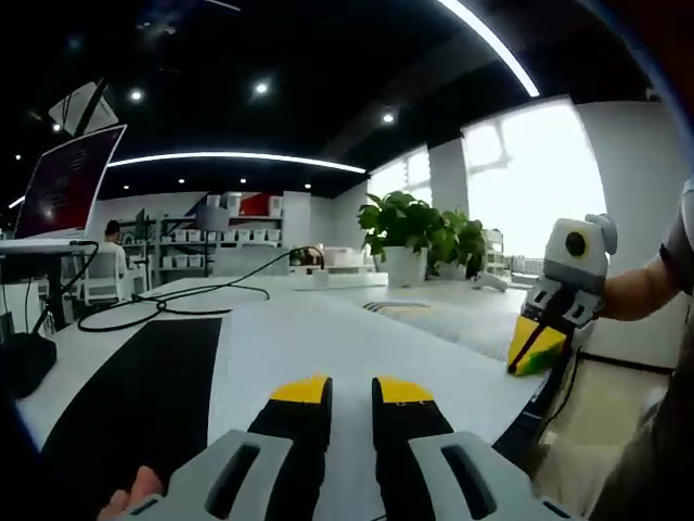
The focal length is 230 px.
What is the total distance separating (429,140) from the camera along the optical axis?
2.849m

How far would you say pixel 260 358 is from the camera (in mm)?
170

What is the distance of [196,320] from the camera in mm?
261

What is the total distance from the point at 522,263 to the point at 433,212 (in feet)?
4.936

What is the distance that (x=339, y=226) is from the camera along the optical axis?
545.9cm

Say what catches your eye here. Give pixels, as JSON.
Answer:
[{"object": "black mat", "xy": [141, 380]}]

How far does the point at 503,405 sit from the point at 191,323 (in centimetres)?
33.4

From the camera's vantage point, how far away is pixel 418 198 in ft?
10.829

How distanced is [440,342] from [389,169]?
4198 millimetres

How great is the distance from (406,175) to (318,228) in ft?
8.427

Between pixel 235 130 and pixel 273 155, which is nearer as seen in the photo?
pixel 235 130

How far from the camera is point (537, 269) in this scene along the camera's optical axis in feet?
5.864

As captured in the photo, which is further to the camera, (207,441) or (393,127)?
(393,127)

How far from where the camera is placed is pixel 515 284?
69.1 cm

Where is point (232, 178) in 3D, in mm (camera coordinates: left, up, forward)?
(2760, 2211, 4447)

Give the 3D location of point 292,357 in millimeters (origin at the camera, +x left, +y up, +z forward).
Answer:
(49, -68, 175)

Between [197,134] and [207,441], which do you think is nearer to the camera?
[207,441]

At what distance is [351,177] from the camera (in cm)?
475.6
